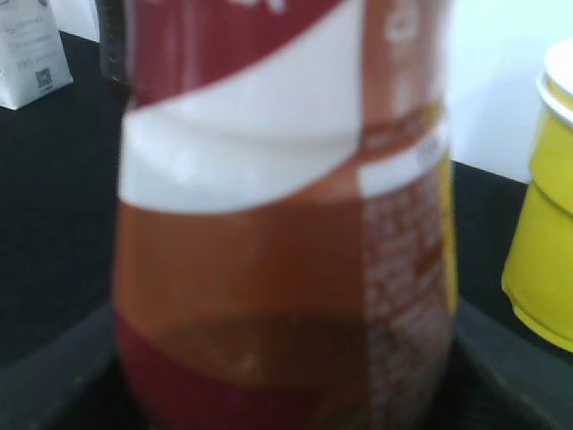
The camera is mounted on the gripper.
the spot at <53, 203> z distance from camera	8.4 inches.
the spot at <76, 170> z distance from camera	9.2 inches.
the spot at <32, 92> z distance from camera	11.4 inches.
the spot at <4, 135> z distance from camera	10.3 inches.
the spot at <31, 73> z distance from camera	11.2 inches.
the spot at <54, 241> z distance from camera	7.6 inches.
